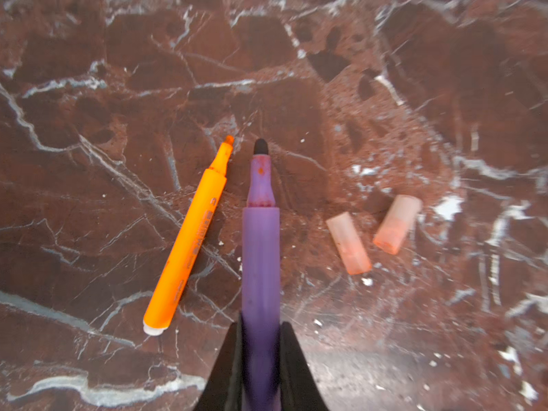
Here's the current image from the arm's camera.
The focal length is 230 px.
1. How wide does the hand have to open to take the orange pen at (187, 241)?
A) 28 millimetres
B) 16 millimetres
B
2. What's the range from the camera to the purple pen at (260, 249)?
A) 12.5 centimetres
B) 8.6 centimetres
B
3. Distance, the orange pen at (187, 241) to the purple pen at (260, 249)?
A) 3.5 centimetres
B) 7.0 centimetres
B
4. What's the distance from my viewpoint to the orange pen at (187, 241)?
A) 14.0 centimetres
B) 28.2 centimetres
A
